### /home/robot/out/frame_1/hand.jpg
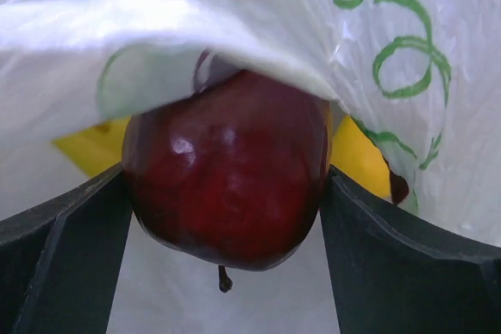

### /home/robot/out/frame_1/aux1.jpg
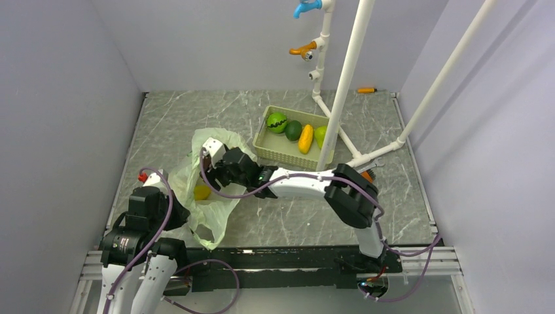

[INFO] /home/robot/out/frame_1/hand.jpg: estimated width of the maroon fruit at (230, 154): 2.6 inches
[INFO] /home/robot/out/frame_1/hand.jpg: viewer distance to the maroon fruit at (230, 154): 4.2 inches
